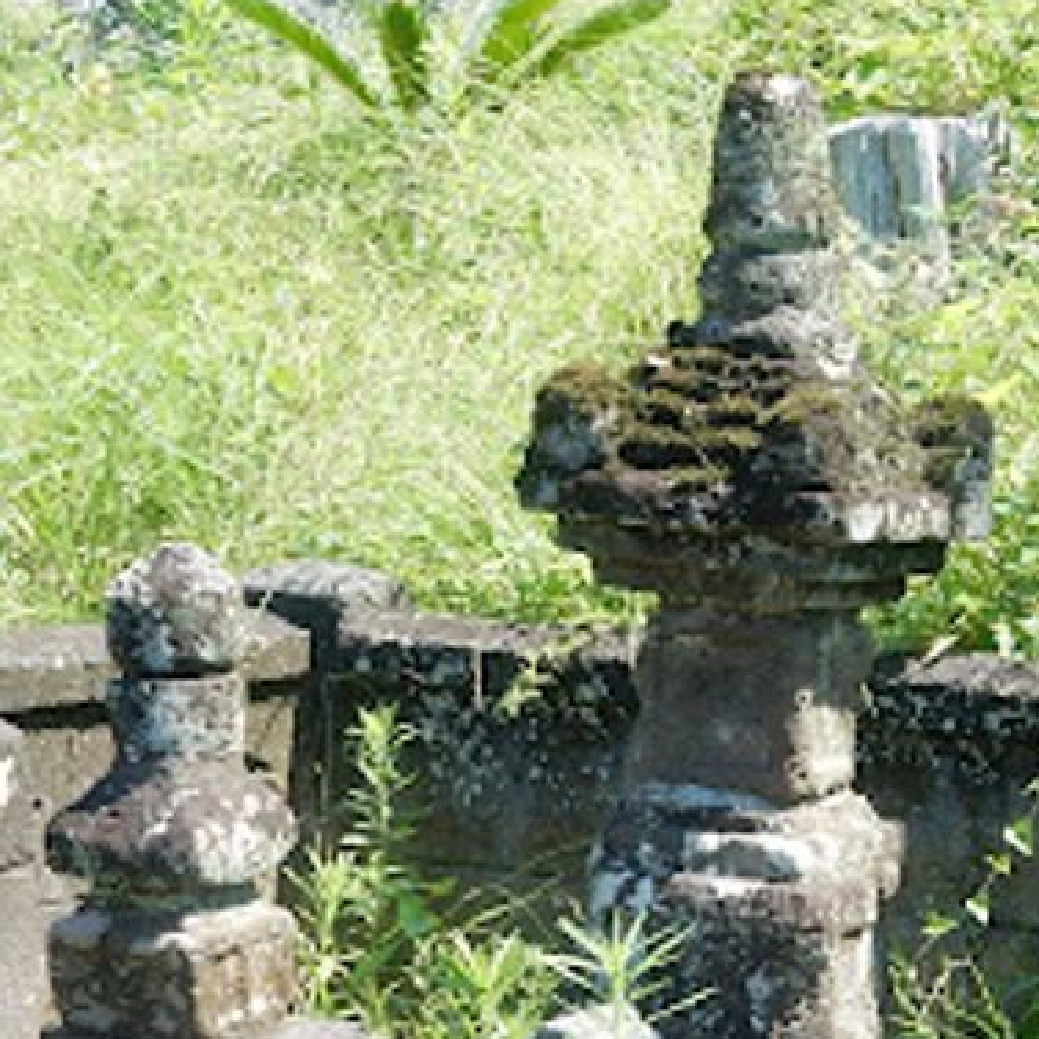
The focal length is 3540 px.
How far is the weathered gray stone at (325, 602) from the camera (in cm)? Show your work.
Endpoints: (245, 598), (407, 598)
True size ≈ 32.5 cm
Apparent size = 407 - 245 = 162 px
Distance = focal length · true size / apparent size = 3540 · 32.5 / 162 = 710.2 cm
